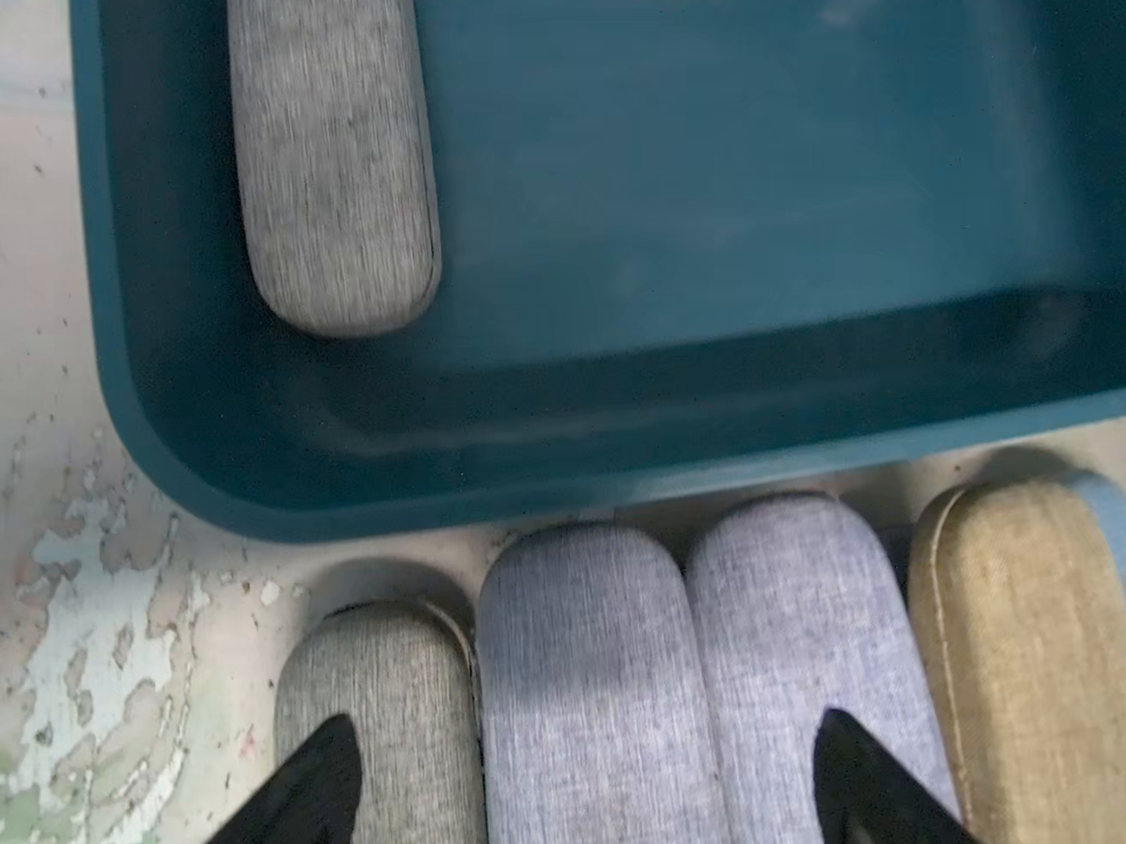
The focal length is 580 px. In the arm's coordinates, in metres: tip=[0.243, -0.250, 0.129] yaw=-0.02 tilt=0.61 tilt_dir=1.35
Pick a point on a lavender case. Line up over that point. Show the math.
Lavender case: pixel (583, 617)
Spot straight below the gripper: (559, 619)
Gap right in the image ≈ 0.006 m
Gap up in the image ≈ 0.000 m
Image right, in the arm's axes = (cos(yaw), sin(yaw)) = (cos(-0.02), sin(-0.02)) = (1.000, -0.020)
Image up, in the arm's axes = (-sin(yaw), cos(yaw)) = (0.020, 1.000)
Move = gap right × image right + gap up × image up = 0.006 × (1.000, -0.020) + 0.000 × (0.020, 1.000) = (0.006, 0.000) m
Target = tip + move = (0.243, -0.250) + (0.006, 0.000) = (0.249, -0.250) m
Length of the move = √(0.006² + 0.000²) = 0.006 m
Lined up before moving (within 0.02 m)? 0.006 < 0.02, so yes
